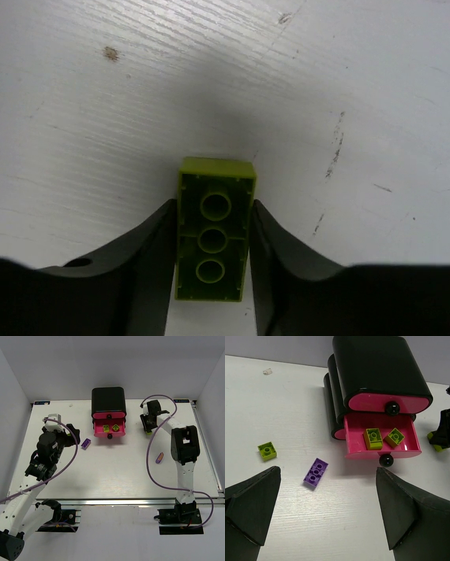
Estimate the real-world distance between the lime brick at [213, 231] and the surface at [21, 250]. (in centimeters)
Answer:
Roughly 9.8 cm
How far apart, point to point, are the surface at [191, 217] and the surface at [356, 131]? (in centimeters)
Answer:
Roughly 8.7 cm
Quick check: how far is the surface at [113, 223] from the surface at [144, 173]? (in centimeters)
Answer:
Roughly 3.1 cm
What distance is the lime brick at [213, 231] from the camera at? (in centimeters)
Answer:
Roughly 13.9 cm
